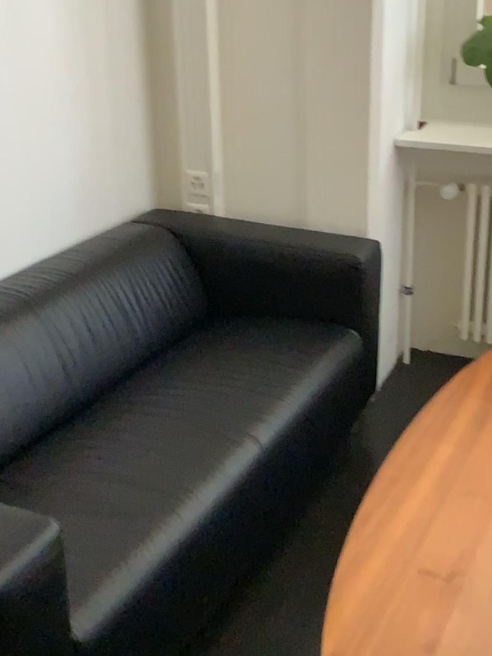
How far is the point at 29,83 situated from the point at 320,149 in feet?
3.02

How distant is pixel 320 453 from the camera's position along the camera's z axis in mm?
2758

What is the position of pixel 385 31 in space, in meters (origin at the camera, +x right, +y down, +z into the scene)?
(0.43, -0.92, 2.79)

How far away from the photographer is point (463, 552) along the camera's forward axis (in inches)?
72.0

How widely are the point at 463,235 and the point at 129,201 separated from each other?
1201mm

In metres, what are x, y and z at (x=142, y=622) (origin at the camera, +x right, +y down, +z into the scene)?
(-0.20, 0.58, 1.89)

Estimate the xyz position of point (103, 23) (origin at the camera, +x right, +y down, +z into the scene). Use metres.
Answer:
(-0.45, -0.96, 2.89)

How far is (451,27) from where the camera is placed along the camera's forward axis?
3.19 m

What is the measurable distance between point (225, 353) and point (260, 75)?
96 centimetres

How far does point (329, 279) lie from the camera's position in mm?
2818

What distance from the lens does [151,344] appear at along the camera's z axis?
2.81 metres

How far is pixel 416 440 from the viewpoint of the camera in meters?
2.22

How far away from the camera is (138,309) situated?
275 centimetres

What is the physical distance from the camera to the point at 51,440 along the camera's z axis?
229 cm

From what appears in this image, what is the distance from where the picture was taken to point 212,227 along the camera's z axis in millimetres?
2949

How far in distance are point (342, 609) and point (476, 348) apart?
6.24 ft

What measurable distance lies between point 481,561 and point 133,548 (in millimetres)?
678
